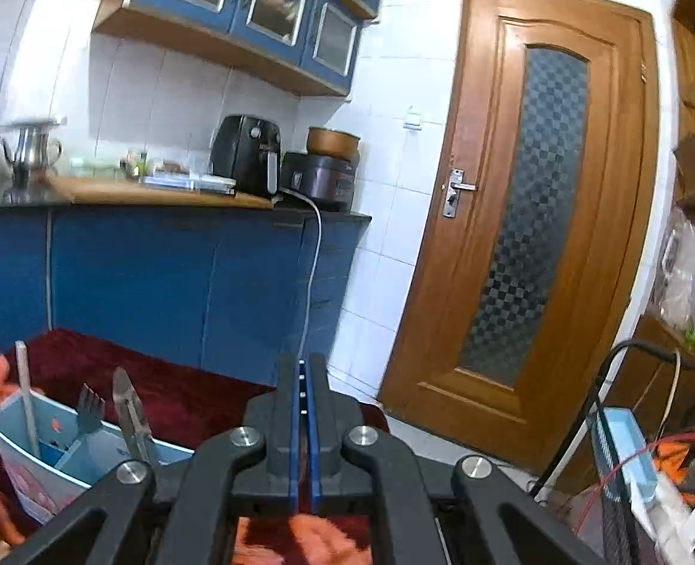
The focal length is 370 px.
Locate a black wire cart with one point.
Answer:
[615,522]

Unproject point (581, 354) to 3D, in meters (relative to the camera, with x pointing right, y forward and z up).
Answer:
(0.879, 1.145, -0.266)

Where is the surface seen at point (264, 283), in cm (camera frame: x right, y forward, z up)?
(-27.3, 119.3, -0.4)

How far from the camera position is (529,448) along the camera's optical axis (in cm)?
126.0

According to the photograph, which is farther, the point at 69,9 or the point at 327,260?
the point at 327,260

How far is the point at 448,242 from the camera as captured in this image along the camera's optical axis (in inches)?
52.16

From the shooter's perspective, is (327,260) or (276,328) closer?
(276,328)

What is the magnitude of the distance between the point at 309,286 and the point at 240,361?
393mm

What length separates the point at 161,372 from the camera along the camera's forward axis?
1.540ft

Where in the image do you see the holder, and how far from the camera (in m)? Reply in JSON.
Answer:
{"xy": [58, 478], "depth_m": 0.158}

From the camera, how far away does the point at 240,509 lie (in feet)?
0.204

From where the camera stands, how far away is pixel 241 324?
116.3 centimetres

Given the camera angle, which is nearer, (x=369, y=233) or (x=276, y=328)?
(x=276, y=328)

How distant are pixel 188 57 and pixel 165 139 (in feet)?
1.148

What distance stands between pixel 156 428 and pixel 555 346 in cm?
130.5

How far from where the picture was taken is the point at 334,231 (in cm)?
143.3

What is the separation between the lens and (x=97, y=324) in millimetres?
724

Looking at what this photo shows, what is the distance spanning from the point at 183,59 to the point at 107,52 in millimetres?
321

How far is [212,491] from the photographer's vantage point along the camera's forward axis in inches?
2.25
